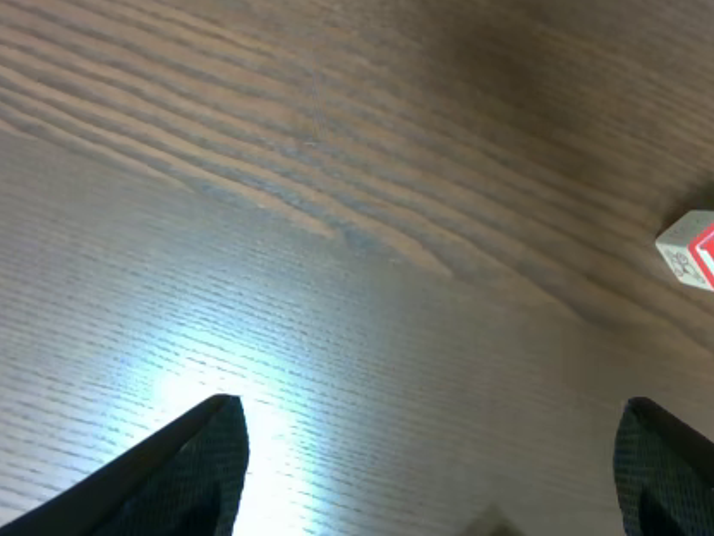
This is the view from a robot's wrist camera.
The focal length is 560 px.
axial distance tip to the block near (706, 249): 17.5 centimeters
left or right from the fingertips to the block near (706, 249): Right
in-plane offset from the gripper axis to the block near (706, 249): Right 14.1 centimeters, down 6.1 centimeters
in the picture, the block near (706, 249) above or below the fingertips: Above
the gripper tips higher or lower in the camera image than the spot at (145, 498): Higher
